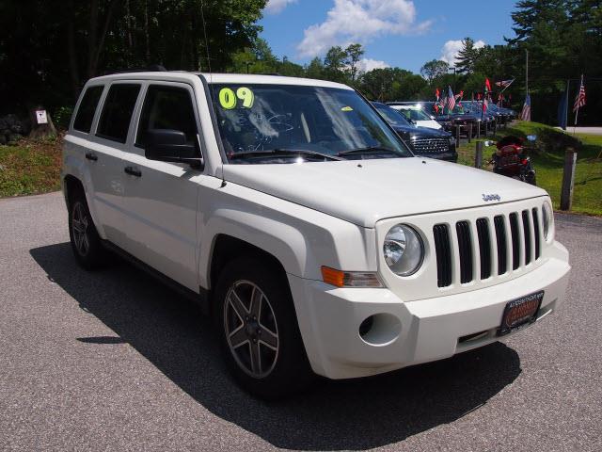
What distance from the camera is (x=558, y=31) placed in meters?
76.1

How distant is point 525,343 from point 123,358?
295 centimetres

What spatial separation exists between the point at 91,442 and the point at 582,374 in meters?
3.08

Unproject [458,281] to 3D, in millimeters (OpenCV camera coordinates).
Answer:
(831, 290, 3062)

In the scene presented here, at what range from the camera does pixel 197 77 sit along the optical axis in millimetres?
4203

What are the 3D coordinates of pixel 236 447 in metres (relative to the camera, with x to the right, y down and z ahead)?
(-0.33, 1.14, 3.00)

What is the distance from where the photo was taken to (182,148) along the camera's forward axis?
3.73 meters

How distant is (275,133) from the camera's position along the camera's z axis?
4043 millimetres

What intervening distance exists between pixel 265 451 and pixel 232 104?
2305 mm

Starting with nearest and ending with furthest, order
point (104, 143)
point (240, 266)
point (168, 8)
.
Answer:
point (240, 266) < point (104, 143) < point (168, 8)

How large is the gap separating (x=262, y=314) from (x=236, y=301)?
24 cm

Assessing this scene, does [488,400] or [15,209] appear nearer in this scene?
[488,400]

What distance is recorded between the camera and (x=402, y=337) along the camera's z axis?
2.84 meters

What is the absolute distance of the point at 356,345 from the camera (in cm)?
284

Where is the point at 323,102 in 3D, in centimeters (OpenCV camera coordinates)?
(17, -97, 457)

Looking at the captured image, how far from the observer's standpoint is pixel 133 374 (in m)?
3.82

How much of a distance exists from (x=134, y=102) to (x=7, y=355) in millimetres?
2227

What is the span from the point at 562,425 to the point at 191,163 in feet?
8.93

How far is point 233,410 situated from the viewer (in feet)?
11.1

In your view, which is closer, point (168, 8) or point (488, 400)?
point (488, 400)

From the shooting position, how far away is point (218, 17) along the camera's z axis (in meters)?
28.0

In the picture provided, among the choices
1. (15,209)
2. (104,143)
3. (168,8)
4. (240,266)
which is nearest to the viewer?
(240,266)
